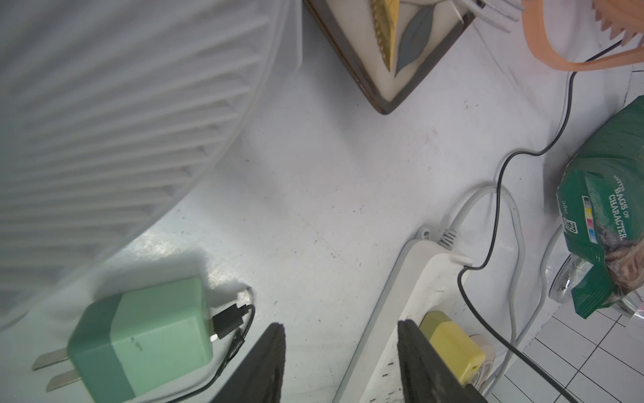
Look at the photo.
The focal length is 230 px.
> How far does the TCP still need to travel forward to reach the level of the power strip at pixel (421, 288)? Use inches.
Close to 3.2 inches.
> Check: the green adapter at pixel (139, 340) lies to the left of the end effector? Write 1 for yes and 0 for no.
1
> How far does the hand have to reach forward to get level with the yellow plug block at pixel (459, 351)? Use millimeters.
About 51 millimeters along the axis.
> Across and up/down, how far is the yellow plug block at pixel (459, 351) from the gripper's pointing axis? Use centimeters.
Move 10.8 centimeters to the right and 10.0 centimeters down.
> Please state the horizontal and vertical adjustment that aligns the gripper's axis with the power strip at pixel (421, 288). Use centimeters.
The sideways and vertical offset from the gripper's axis to the power strip at pixel (421, 288) is 8.1 centimeters to the right and 6.6 centimeters down.
